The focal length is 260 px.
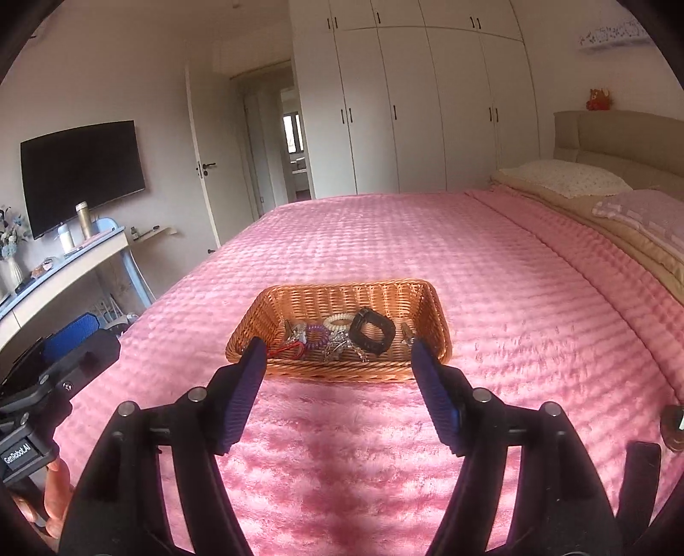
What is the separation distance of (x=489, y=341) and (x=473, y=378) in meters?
0.084

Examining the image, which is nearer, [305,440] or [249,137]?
[305,440]

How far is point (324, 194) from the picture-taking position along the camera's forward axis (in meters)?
2.157

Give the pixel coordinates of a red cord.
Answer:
[287, 353]

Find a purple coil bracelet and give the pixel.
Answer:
[316,337]

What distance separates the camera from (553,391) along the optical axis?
23.8 cm

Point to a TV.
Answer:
(81, 171)

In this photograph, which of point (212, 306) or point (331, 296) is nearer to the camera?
point (331, 296)

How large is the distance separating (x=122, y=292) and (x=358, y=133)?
6.874 ft

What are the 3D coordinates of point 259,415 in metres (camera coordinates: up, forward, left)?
(-0.173, 0.291, 0.104)

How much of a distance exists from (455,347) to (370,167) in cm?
193.7

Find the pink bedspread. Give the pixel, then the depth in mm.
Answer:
(385, 240), 762 mm

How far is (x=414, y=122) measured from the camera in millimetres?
1778

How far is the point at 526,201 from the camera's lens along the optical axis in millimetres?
930

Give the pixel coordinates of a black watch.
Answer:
(371, 330)

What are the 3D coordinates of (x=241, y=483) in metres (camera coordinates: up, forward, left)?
(-0.218, 0.201, 0.106)

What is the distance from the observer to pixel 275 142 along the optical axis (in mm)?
3573

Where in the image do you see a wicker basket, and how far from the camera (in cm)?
[342, 293], 44.4 cm

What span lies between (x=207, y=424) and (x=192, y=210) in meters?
2.362

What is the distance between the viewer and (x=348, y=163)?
2007 millimetres

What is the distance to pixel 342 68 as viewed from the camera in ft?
5.298

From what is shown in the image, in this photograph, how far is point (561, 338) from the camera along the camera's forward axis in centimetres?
31.2

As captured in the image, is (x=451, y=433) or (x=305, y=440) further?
(x=305, y=440)
